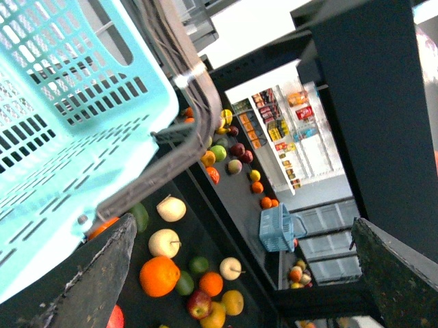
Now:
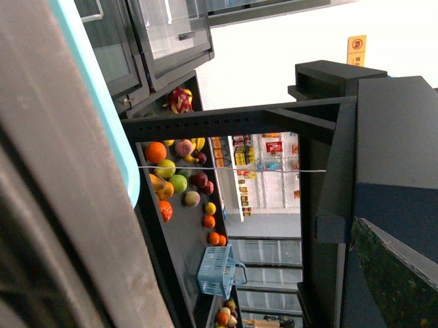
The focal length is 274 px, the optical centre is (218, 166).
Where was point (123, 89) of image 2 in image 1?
hidden
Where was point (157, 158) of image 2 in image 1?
hidden
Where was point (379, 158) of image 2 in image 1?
[327, 12]
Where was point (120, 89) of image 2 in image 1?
hidden
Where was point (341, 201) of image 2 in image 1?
[312, 54]
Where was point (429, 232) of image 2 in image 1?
[365, 39]
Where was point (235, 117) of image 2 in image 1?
[243, 62]
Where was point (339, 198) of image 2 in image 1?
[312, 53]
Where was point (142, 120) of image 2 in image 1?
hidden
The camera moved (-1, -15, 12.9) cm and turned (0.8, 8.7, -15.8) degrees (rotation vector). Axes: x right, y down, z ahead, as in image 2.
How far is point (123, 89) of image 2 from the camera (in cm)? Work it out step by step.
In image 1: hidden, so can't triangulate
Estimated depth: about 62.4 cm
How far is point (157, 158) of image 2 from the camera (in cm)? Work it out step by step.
In image 1: hidden, so can't triangulate
Estimated depth: about 100.5 cm
